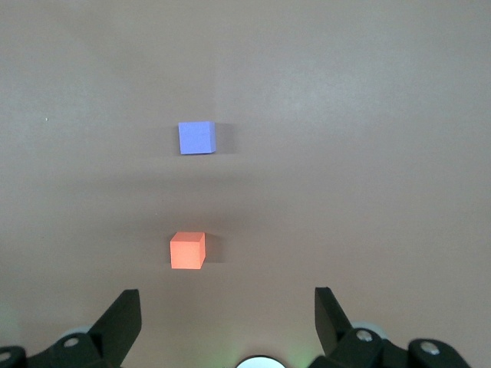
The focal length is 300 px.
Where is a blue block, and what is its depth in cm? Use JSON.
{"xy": [196, 134], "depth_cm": 56.6}
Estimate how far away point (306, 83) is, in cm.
59.3
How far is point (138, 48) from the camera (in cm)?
60.0
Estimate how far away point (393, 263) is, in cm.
65.6
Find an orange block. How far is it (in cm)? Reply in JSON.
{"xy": [188, 253], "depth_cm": 61.7}
